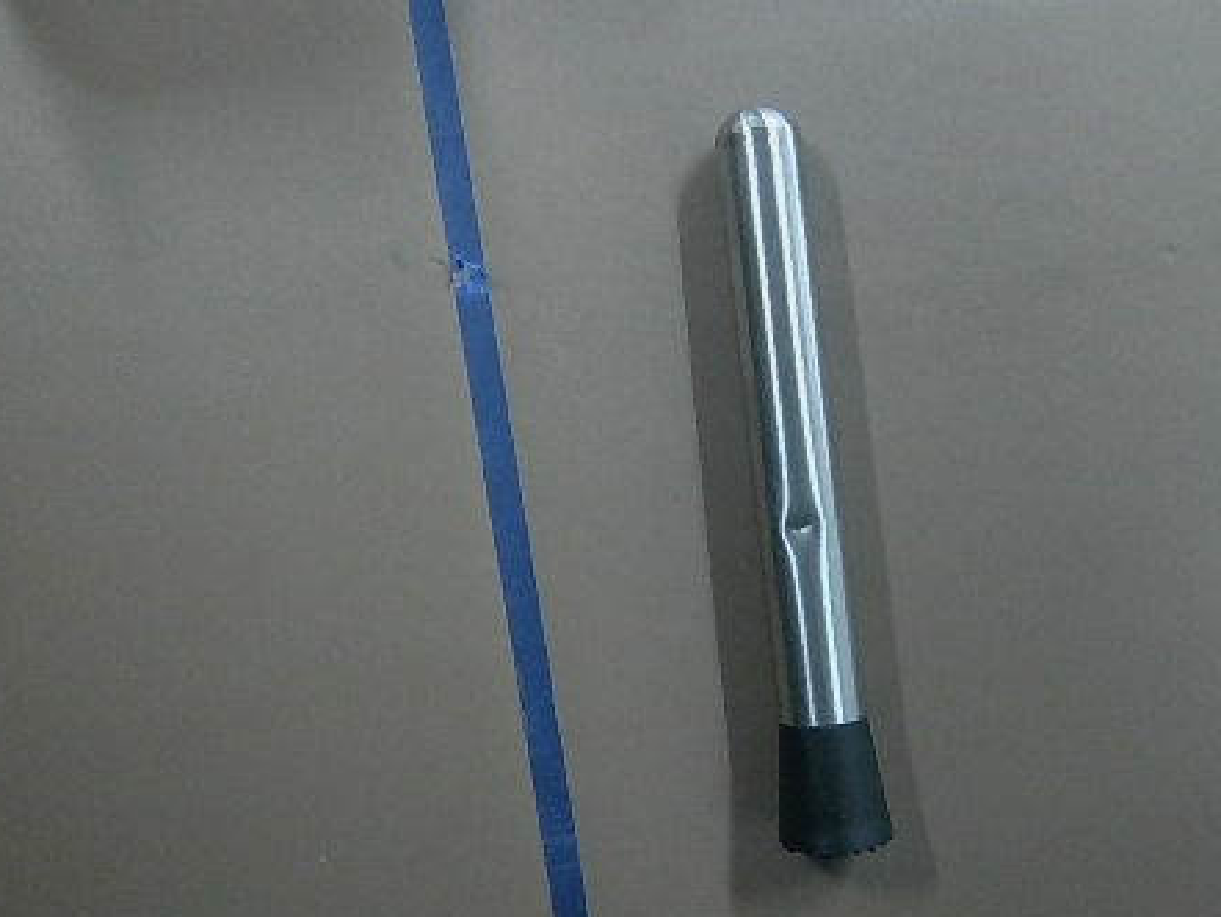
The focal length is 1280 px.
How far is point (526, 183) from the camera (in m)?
0.37
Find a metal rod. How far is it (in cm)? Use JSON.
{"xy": [796, 506], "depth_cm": 35.5}
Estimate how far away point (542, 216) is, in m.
0.37
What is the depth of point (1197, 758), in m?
0.38
